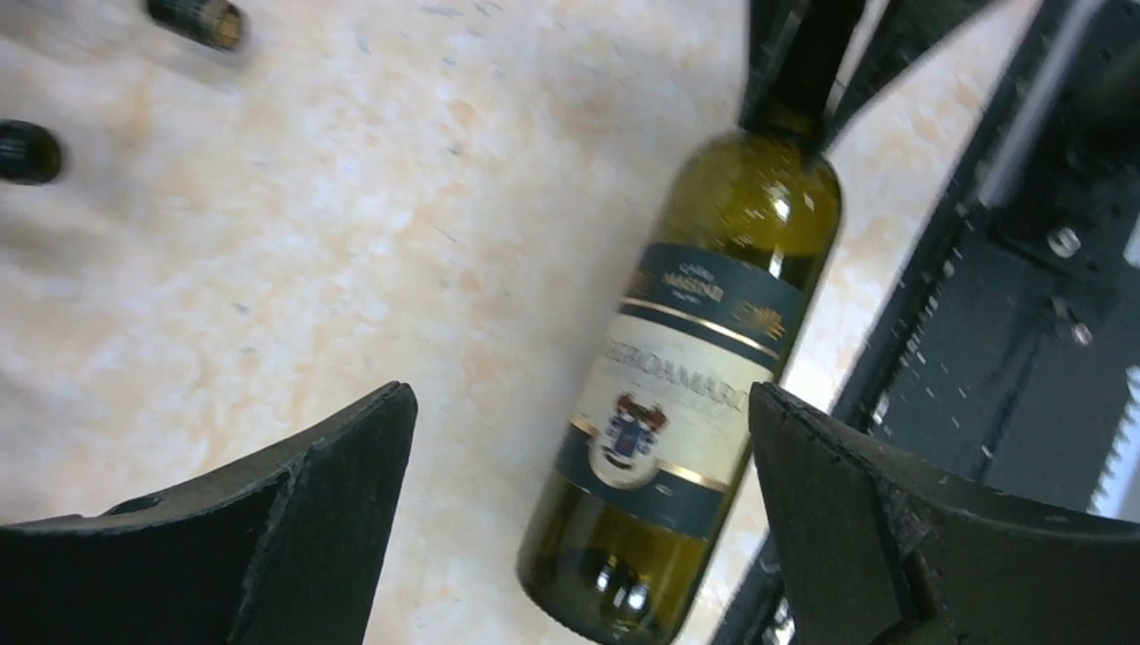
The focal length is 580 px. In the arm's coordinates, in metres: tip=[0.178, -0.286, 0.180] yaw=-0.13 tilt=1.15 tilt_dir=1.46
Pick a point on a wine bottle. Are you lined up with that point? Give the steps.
Wine bottle: pixel (30, 147)
Where the gripper would land if it went straight down: (585, 428)
Offset right in the picture ≈ -0.251 m
Offset up in the picture ≈ 0.124 m
Picture right, in the arm's axes = (cos(yaw), sin(yaw)) = (cos(-0.13), sin(-0.13)) = (0.992, -0.130)
Picture up, in the arm's axes = (-sin(yaw), cos(yaw)) = (0.130, 0.992)
Move = offset right × picture right + offset up × picture up = -0.251 × (0.992, -0.130) + 0.124 × (0.130, 0.992) = (-0.233, 0.156) m
New position = tip + move = (0.178, -0.286) + (-0.233, 0.156) = (-0.055, -0.130) m
Length of the move = √((-0.233)² + 0.156²) = 0.280 m
Lined up (within 0.02 m)? 0.280 ≥ 0.02, so no
